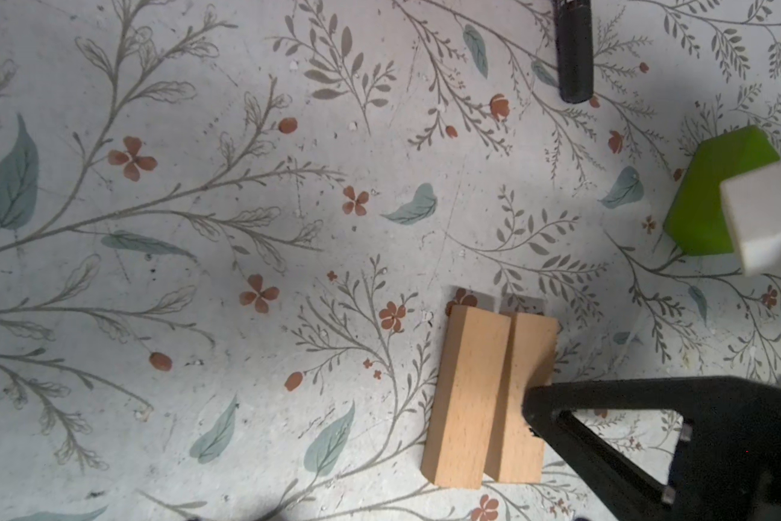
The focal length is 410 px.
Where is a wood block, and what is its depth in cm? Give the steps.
Pixel: (470, 354)
Opposite edges: (435, 392), (496, 403)
Size in pixels = √((496 − 435)² + (403 − 392)²) = 62 px
Physical size ≈ 2.8 cm
Depth = focal length × physical size / size in pixels = 410 × 2.8 / 62 = 18.5 cm
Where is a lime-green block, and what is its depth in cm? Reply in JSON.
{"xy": [740, 151], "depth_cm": 22.4}
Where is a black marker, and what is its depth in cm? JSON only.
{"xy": [571, 68], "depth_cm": 20.4}
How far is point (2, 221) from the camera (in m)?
0.13
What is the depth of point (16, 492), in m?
0.14
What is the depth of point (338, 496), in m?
0.18
